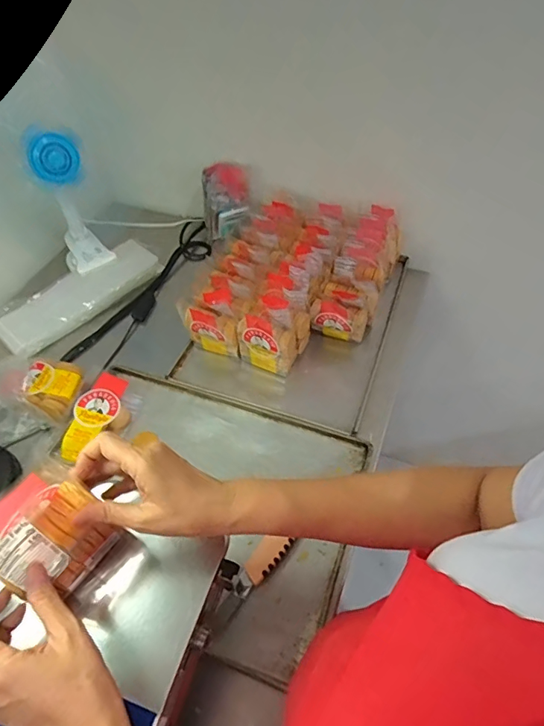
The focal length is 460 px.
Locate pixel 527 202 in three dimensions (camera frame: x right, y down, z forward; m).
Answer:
(0.337, -0.212, 0.608)

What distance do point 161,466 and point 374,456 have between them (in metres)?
0.357

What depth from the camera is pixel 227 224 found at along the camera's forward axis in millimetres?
915

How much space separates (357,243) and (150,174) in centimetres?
54.8

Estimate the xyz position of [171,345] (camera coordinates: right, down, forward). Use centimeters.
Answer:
(-18.3, -3.2, 84.1)

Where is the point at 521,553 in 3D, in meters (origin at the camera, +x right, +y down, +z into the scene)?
(0.128, 0.098, 0.237)

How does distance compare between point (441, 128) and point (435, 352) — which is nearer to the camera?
point (441, 128)

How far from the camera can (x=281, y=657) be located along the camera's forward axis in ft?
1.675

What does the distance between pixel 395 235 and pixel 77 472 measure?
2.173 feet

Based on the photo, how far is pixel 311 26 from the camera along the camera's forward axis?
662mm

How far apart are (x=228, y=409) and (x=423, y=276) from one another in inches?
19.00

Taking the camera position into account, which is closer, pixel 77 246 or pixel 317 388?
pixel 317 388

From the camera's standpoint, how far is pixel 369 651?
27.8cm

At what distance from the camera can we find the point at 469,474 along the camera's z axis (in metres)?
0.397

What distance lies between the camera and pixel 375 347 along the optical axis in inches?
30.96

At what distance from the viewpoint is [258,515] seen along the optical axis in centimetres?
37.5

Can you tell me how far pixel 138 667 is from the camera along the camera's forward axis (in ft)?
1.292

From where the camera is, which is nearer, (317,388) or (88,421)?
(88,421)

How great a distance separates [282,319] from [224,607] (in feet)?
1.281

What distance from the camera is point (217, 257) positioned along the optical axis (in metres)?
0.787

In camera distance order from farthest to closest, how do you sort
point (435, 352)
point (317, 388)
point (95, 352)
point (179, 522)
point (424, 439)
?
point (424, 439)
point (435, 352)
point (95, 352)
point (317, 388)
point (179, 522)

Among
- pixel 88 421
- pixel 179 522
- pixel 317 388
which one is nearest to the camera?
pixel 179 522

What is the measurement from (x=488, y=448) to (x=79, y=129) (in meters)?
1.260
